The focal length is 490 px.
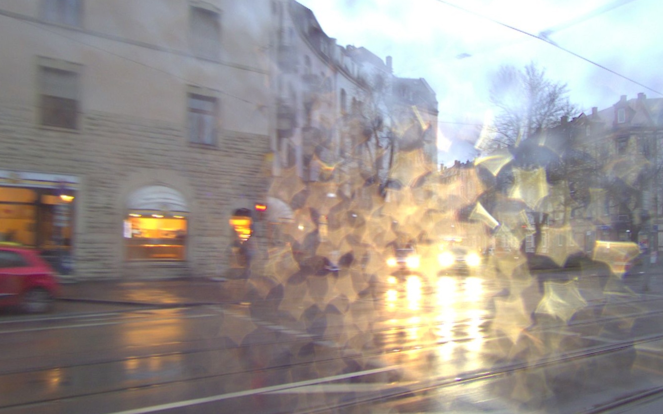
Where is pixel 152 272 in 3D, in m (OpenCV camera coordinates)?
(-6.74, 2.40, 18.65)

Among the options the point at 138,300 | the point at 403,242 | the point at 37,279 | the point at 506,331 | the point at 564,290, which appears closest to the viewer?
the point at 37,279

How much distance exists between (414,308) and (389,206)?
3774 cm

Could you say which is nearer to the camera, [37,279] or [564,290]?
[37,279]

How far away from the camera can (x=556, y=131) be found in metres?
36.9

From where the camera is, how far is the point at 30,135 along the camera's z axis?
16871 millimetres

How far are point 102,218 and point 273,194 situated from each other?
30.7ft

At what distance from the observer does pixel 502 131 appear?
32.9 meters

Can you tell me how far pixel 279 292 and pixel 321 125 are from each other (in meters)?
24.1

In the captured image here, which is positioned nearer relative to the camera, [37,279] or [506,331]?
[37,279]

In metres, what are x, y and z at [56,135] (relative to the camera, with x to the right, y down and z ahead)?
(-9.39, -2.36, 17.27)

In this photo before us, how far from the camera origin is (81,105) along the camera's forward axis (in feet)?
58.2

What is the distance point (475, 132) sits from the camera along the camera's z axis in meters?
30.9

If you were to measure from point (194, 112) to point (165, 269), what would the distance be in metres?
6.29

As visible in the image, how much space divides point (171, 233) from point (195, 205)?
54.8 inches

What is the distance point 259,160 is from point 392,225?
95.1 feet

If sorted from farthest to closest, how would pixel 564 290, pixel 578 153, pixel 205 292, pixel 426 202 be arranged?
pixel 426 202 → pixel 578 153 → pixel 564 290 → pixel 205 292

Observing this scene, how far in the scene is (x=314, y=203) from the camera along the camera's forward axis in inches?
1364

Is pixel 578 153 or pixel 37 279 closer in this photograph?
pixel 37 279

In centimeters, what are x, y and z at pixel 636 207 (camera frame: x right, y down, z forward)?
(1068, 3, 1679)

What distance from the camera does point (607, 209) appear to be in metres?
17.0

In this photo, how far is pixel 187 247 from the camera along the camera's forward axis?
19.5m

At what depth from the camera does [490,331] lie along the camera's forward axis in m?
26.7
